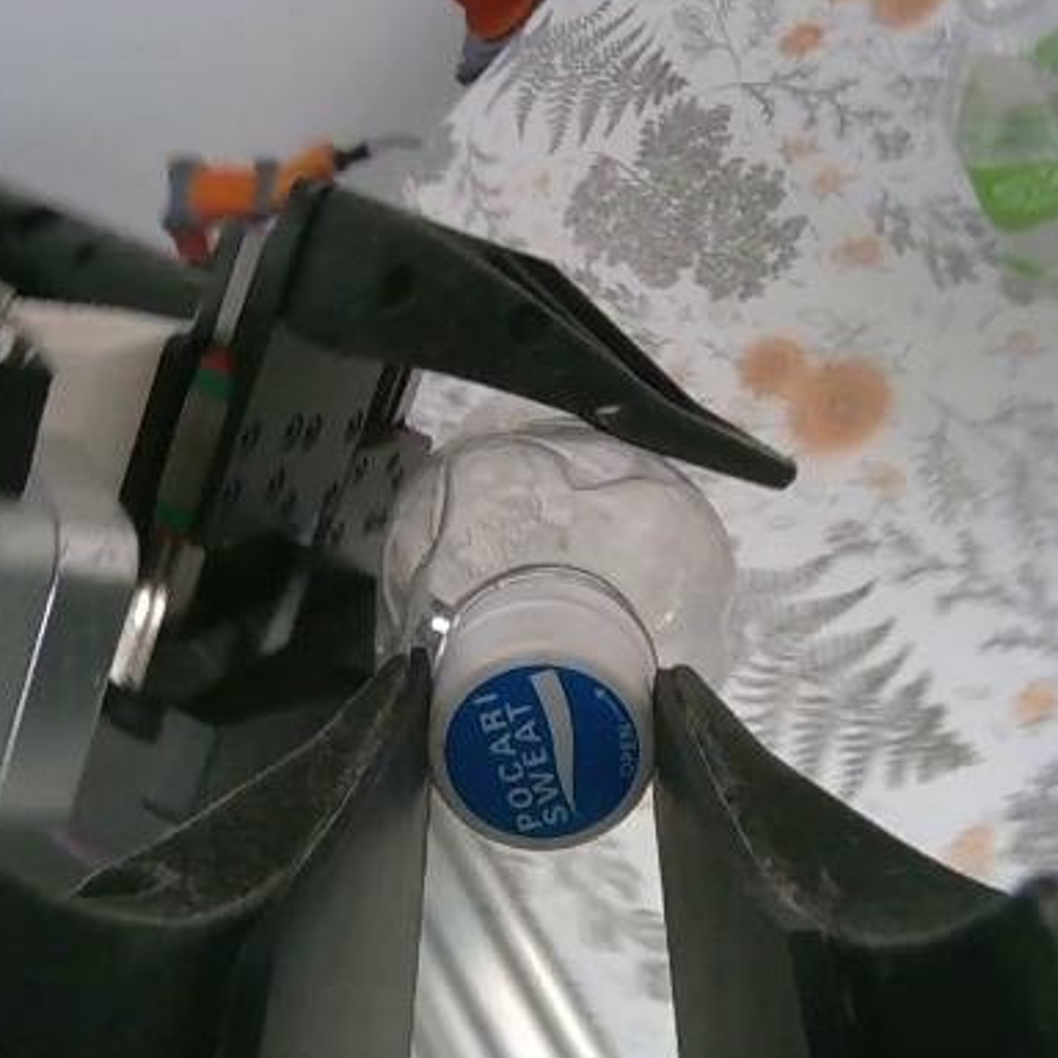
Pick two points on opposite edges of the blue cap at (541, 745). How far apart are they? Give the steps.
Physical span ~ 3.7 cm
Edges: (538, 847), (549, 563)
Apparent span = sqrt((549 - 538)**2 + (847 - 563)**2) = 284 px
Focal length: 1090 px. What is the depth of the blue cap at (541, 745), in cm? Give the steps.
Distance = focal length * physical span / apparent span = 1090 * 3.7 / 284 = 14.2 cm
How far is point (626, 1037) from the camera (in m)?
0.44
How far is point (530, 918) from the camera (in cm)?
48.2
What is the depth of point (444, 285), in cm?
17.4
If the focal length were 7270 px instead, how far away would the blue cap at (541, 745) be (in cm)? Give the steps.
Distance = focal length * physical span / apparent span = 7270 * 3.7 / 284 = 94.7 cm
